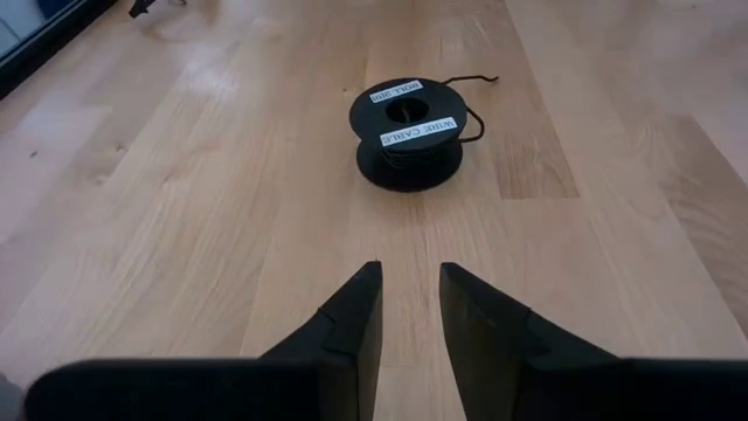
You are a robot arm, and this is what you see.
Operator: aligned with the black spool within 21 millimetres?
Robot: no
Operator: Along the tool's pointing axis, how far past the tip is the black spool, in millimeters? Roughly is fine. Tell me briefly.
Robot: 135 millimetres.
